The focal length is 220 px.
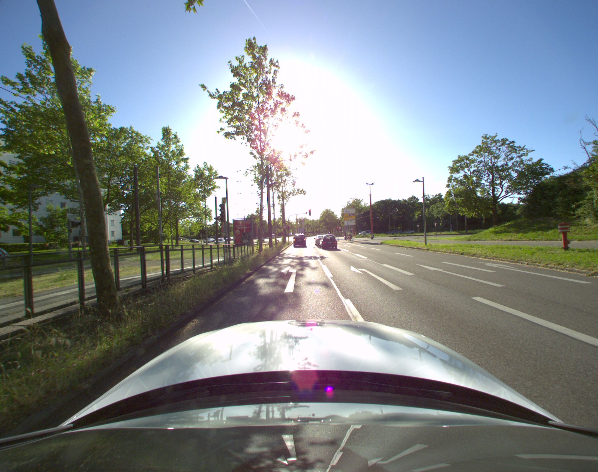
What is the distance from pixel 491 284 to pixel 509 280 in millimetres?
1048

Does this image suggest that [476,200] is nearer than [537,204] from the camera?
No

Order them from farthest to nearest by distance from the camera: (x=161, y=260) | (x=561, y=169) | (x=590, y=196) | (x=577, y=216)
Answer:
(x=561, y=169)
(x=577, y=216)
(x=590, y=196)
(x=161, y=260)

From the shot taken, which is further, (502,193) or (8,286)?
(502,193)

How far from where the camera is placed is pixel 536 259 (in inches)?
371

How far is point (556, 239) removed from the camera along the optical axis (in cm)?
1507

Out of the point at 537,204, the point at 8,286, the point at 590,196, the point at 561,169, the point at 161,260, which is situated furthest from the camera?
the point at 537,204

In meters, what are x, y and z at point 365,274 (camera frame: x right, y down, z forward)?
(2.39, 1.51, 8.62)

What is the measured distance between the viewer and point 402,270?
9.17 metres

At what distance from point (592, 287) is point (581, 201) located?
18.6 m

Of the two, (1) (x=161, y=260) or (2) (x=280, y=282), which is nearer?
(1) (x=161, y=260)

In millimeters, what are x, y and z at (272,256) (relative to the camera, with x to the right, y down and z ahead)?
(-2073, 1447, 14976)

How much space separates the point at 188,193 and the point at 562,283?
4218 centimetres

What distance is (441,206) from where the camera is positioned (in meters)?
54.1

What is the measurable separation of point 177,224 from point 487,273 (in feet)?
170

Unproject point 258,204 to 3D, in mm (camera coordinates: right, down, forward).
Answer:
(-3021, -2043, 15076)

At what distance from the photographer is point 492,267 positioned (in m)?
9.06

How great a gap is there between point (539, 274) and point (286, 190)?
2909cm

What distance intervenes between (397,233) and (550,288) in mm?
65371

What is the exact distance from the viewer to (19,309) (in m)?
3.64

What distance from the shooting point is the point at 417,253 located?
641 inches

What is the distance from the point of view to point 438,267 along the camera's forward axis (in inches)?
385

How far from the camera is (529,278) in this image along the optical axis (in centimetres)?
699
